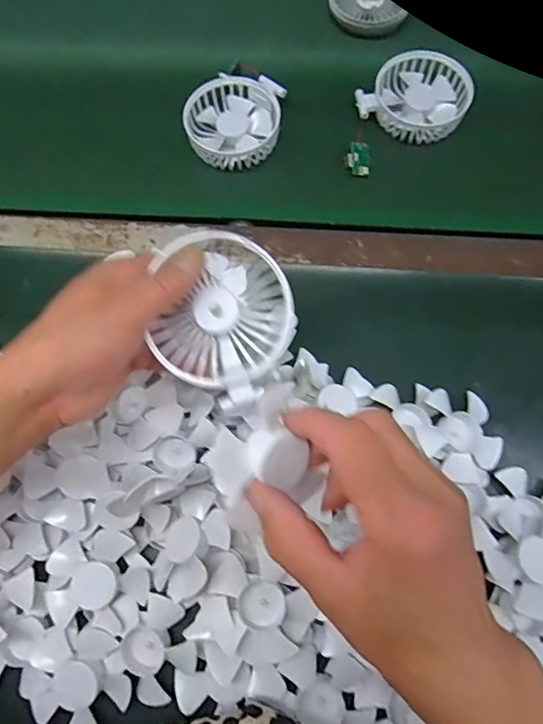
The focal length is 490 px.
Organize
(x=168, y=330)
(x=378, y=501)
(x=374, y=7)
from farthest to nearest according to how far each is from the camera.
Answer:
(x=374, y=7)
(x=168, y=330)
(x=378, y=501)

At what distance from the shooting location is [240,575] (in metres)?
0.34

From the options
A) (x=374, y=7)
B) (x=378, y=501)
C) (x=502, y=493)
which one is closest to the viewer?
(x=378, y=501)

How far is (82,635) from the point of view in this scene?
0.34 m

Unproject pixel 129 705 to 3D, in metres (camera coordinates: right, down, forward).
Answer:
(-0.098, 0.235, 0.334)

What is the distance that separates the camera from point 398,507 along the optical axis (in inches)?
7.16

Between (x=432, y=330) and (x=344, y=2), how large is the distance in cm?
38.3

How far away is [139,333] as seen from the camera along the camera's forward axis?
27.2 cm

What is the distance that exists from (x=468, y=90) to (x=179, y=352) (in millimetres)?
383

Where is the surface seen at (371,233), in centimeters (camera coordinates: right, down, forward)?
(9.3, -11.9, 45.4)

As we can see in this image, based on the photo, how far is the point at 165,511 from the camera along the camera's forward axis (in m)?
0.36

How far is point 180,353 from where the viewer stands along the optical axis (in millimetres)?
319

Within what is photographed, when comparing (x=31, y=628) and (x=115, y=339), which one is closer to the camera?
(x=115, y=339)

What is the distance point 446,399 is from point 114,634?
11.69 inches

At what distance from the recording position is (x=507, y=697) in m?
0.19

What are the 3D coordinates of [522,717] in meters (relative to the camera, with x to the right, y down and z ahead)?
(0.099, 0.141, 0.193)

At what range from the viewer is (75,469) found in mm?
356

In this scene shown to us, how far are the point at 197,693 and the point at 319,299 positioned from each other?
1.039ft

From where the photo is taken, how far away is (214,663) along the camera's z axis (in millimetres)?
331

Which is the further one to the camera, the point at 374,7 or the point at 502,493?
the point at 374,7

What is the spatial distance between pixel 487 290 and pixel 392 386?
0.12 m

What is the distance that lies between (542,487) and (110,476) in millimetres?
327

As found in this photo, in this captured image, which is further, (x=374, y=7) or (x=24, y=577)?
(x=374, y=7)
